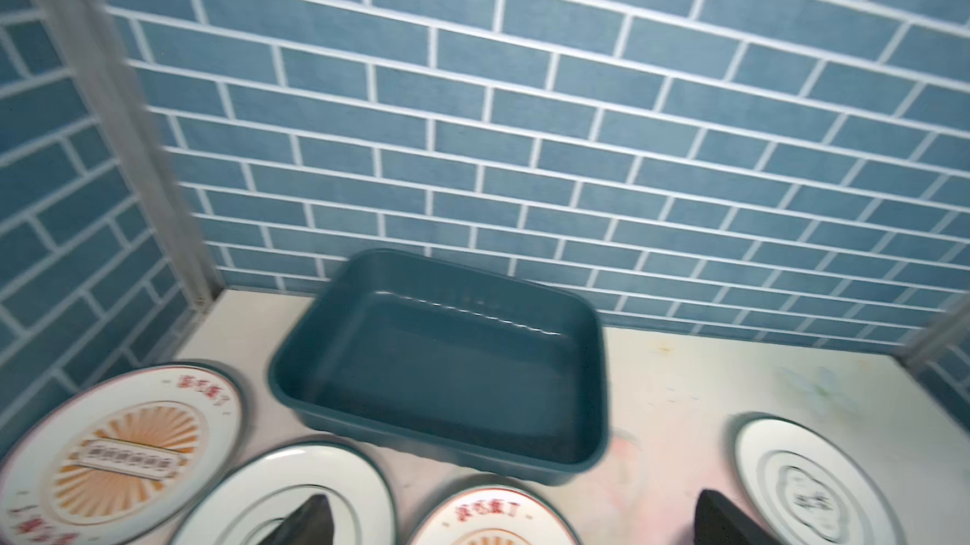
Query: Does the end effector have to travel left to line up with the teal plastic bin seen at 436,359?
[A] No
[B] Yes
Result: [B]
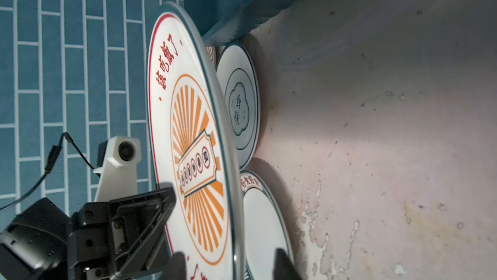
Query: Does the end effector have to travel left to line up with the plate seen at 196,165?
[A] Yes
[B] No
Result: [A]
